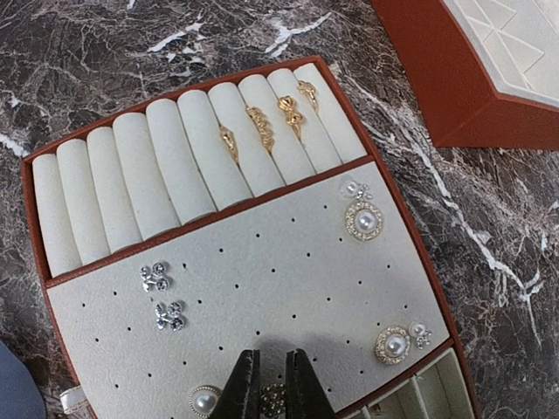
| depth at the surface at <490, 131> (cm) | 14.1 |
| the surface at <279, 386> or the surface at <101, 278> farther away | surface at <101, 278> |
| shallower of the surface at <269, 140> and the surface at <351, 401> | surface at <351, 401> |
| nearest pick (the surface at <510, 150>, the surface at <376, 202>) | surface at <376, 202> |
